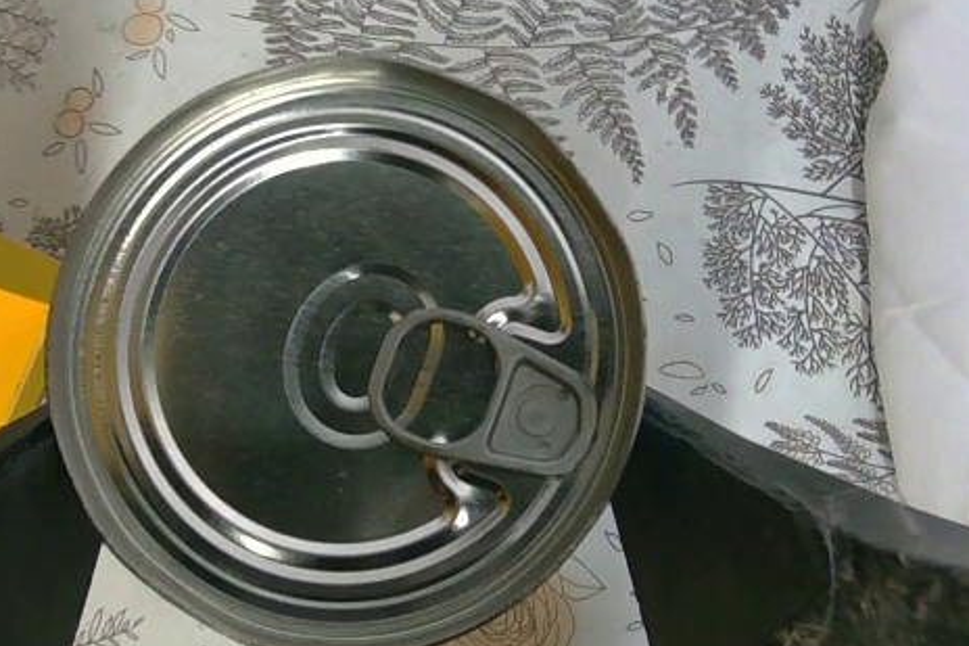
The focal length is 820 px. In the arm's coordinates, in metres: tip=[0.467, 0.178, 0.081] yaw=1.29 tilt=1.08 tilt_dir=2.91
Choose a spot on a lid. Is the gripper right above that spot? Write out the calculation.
Lid: pixel (347, 325)
Going straight down, the gripper lands at: (362, 396)
Error right in the picture ≈ 0.003 m
Error up in the picture ≈ 0.006 m
Picture right, in the arm's axes = (cos(yaw), sin(yaw)) = (cos(1.29), sin(1.29)) = (0.277, 0.961)
Picture up, in the arm's axes = (-sin(yaw), cos(yaw)) = (-0.961, 0.277)
Move = error right × picture right + error up × picture up = 0.003 × (0.277, 0.961) + 0.006 × (-0.961, 0.277) = (-0.005, 0.005) m
Goal = tip + move = (0.467, 0.178) + (-0.005, 0.005) = (0.462, 0.183) m
Distance to move = √((-0.005)² + 0.005²) = 0.007 m
Lined up (within 0.02 m)? 0.007 < 0.02, so yes
